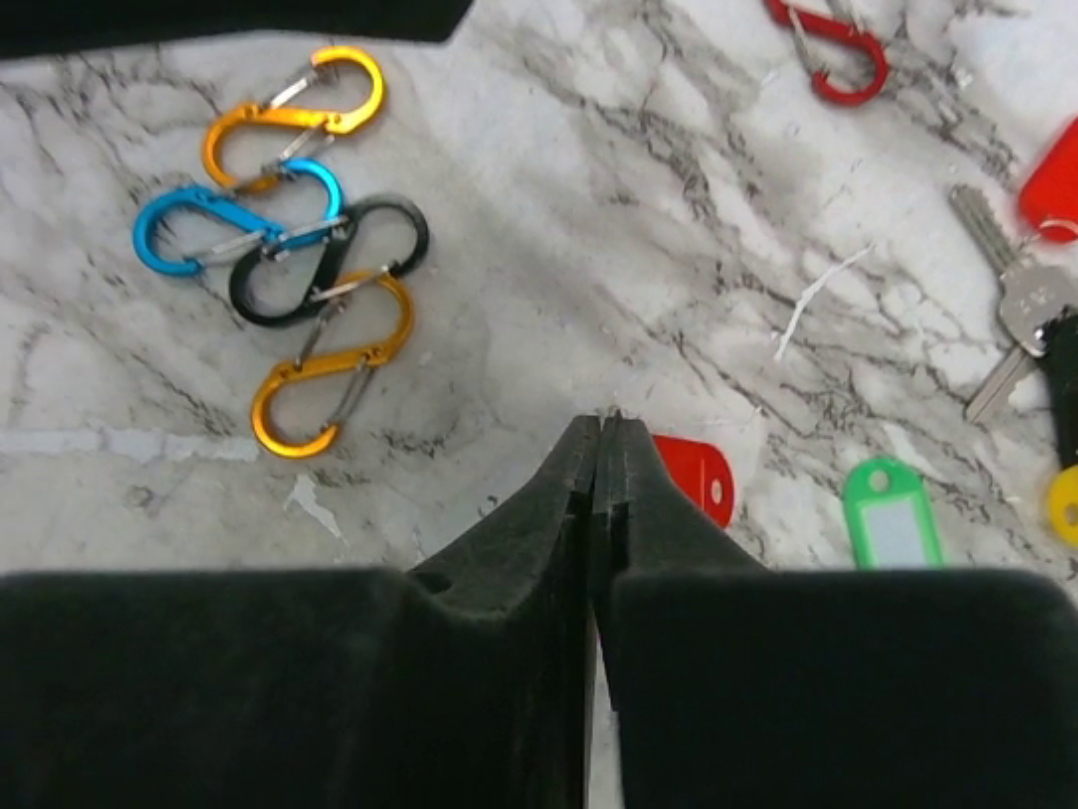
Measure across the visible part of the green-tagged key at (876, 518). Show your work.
Actual size ≈ 2.3 cm
Opposite edges: (847, 525), (929, 507)
Size in the image = sqrt((929 - 847)^2 + (525 - 507)^2) = 84 px
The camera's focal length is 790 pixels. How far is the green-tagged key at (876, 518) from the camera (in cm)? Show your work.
Distance from the camera = focal length * actual size / size in the image = 790 * 2.3 / 84 = 21.6 cm
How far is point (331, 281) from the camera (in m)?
0.196
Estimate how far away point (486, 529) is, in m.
0.091
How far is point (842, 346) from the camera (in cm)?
21.2
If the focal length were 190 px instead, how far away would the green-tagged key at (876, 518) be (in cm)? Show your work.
Distance from the camera = focal length * actual size / size in the image = 190 * 2.3 / 84 = 5.2 cm
